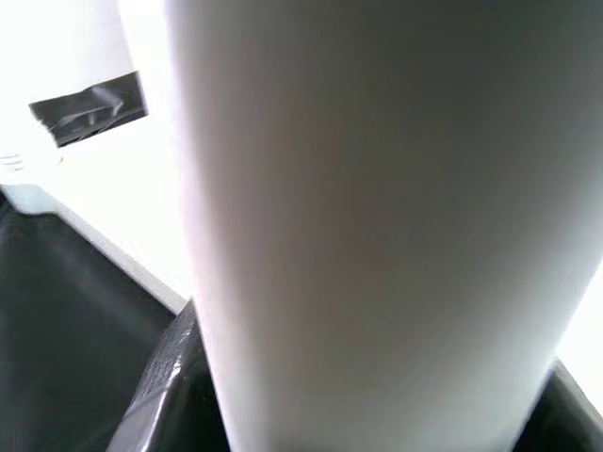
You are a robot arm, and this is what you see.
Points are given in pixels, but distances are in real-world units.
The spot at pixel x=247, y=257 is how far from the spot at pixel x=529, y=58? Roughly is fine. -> 4 cm
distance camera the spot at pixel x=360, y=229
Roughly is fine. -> 5 cm
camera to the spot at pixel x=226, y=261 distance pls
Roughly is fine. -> 5 cm
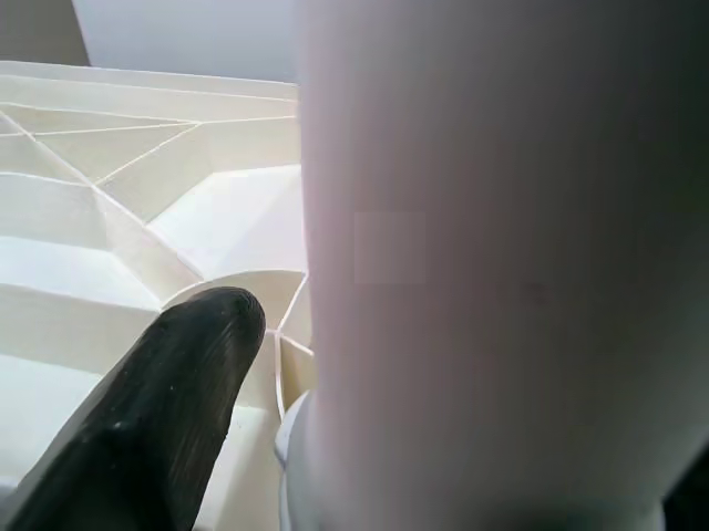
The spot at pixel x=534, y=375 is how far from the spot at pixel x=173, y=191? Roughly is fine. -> 24 cm
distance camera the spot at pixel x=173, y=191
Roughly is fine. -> 24 cm
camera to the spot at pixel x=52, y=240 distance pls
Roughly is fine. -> 20 cm
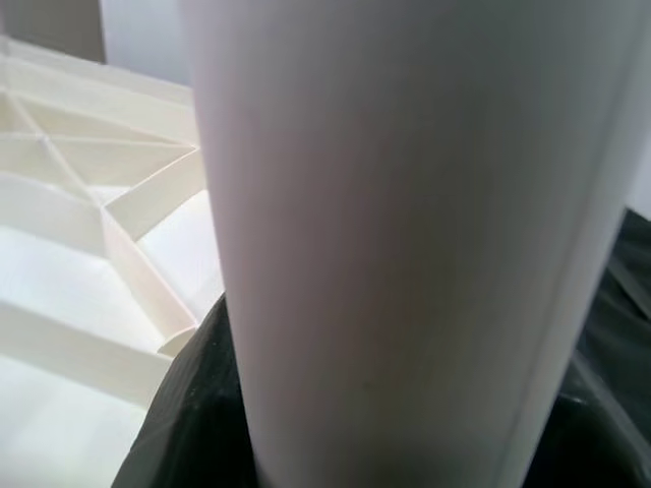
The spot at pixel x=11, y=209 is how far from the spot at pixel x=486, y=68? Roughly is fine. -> 24 cm
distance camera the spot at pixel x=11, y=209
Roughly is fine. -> 20 cm
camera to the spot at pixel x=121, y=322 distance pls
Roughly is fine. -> 17 cm
